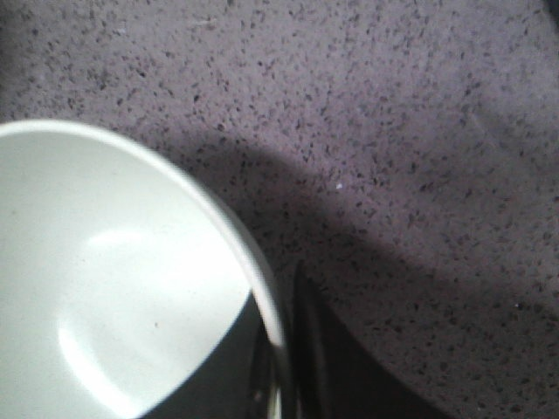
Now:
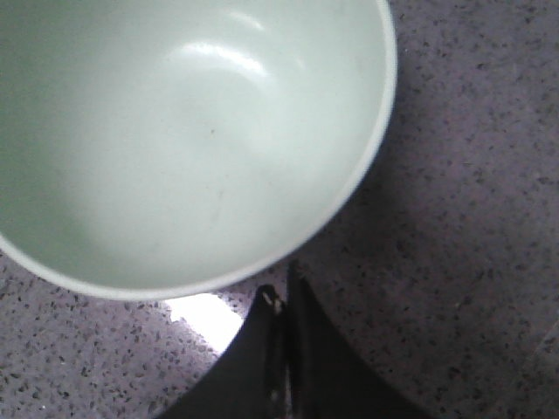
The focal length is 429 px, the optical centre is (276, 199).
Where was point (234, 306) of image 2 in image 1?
out of view
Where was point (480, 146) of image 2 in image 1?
[445, 279]
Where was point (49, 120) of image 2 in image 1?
out of view
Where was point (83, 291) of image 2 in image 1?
out of view
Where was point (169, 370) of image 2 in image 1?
out of view
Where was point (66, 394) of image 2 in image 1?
out of view
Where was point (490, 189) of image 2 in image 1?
[467, 327]
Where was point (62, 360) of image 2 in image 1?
out of view
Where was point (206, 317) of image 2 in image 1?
out of view
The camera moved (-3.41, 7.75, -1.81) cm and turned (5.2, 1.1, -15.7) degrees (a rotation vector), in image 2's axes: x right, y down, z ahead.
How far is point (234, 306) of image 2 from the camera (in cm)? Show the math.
Same point in image 1: out of view, so can't triangulate
Depth by eye ≈ 16.4 cm
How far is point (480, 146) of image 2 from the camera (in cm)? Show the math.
Same point in image 1: (445, 279)
Lens distortion: small
Corrected for the turn = (445, 279) rotated by (-5.2, -1.1, 15.7) degrees = (406, 362)
Disparity in y = 362 - 146 = 216 px
Pixels from centre = 362 - 199 = 163 px
Depth = (focal length · move down - pixels from centre · move ahead) / disparity = (429 · 7.75 - 163 · (-1.81)) / 216 = (3324.75 - (-295.03)) / 216 = 3619.78 / 216 = 16.8 cm
